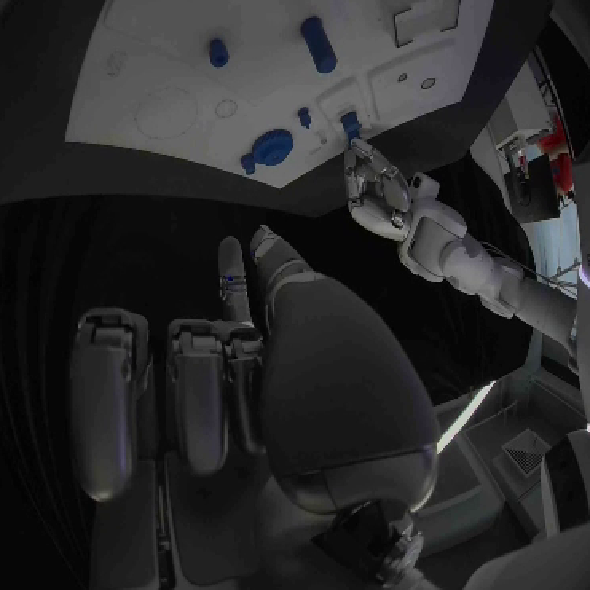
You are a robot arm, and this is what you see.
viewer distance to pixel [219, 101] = 17.3 cm.
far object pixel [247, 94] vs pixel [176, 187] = Pixel [176, 187].
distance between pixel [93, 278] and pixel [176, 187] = 59.5 cm.
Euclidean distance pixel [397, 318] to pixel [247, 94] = 113.9 cm.
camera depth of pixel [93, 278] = 55.2 cm.
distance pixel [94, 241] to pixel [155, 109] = 74.0 cm.
